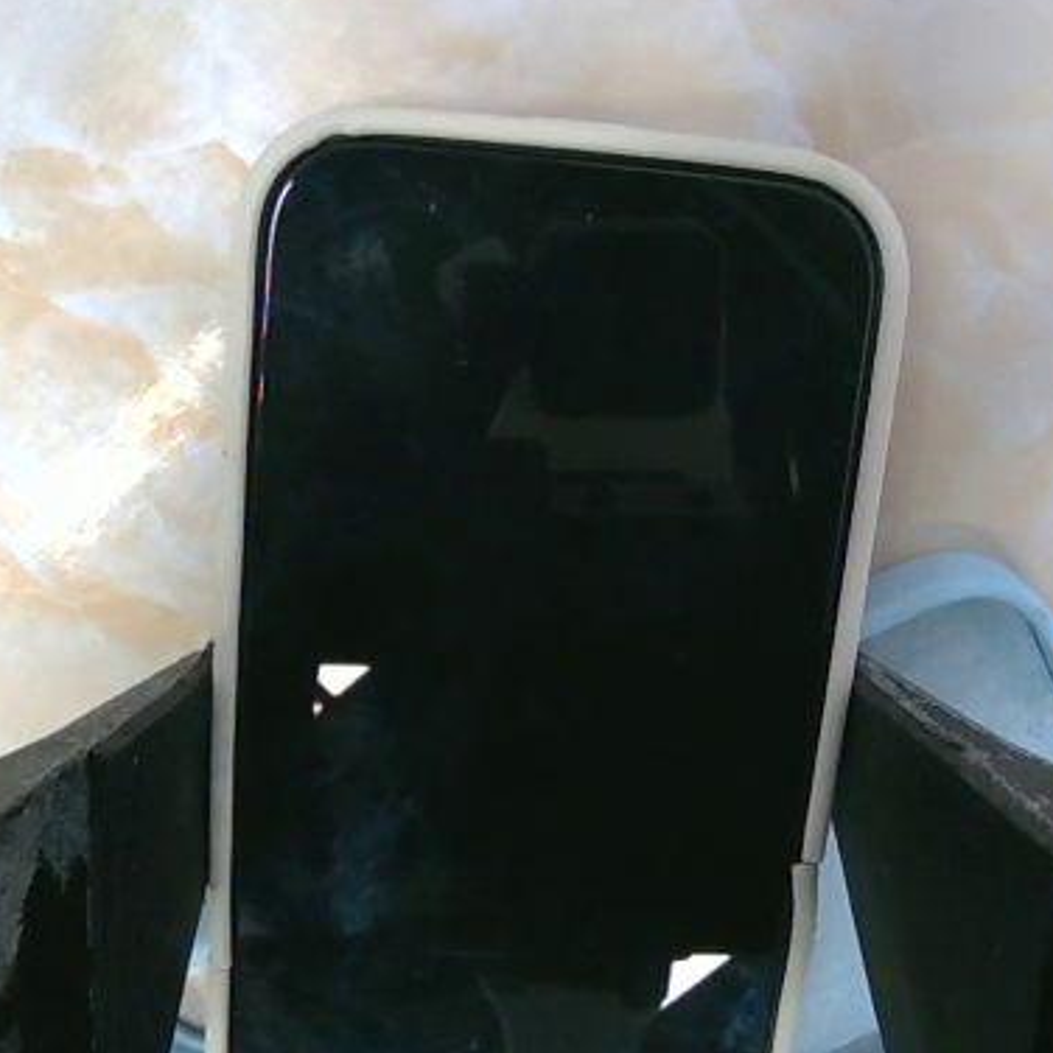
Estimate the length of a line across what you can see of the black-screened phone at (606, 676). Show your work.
Physical size ≈ 7.5 cm
Endpoints: (222, 641), (847, 698)
Apparent size = √((847 - 222)² + (698 - 641)²) = 628 px
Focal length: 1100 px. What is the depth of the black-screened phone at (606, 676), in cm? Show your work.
Distance from the camera = focal length × physical size / apparent size = 1100 × 7.5 / 628 = 13.1 cm
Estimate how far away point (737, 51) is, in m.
0.127
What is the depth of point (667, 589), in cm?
12.9
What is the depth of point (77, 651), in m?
0.150
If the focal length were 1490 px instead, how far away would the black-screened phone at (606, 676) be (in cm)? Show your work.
Distance from the camera = focal length × physical size / apparent size = 1490 × 7.5 / 628 = 17.8 cm
